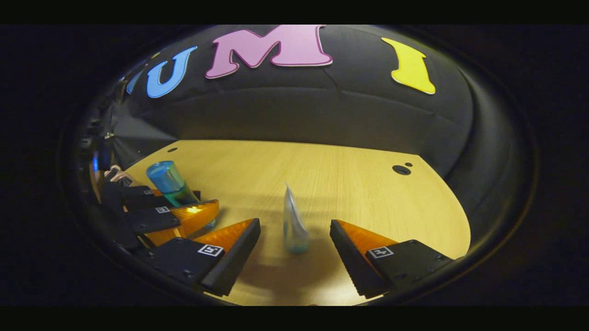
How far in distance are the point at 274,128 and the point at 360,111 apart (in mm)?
303

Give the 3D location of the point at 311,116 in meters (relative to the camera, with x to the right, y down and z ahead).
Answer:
(0.053, -0.219, 0.406)

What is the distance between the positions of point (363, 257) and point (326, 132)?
0.442 metres

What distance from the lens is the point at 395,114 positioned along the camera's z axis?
12.53 inches

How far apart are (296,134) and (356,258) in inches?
18.14

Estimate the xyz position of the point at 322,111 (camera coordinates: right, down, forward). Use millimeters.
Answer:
(86, -232, 385)

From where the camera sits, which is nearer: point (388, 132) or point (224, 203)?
point (224, 203)

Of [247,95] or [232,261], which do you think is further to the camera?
[247,95]

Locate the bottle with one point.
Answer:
[169, 181]

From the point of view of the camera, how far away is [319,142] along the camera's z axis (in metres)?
0.471

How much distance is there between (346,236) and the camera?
10.6 centimetres

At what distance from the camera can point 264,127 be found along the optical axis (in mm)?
464

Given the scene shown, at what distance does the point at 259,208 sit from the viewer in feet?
0.676

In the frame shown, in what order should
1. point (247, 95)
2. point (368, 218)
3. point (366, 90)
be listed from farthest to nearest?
point (247, 95)
point (366, 90)
point (368, 218)

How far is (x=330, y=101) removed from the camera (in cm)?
35.2

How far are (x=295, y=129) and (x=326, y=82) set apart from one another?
22.2cm

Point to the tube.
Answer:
(293, 227)

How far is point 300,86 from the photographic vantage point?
329mm

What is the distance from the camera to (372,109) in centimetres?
33.5
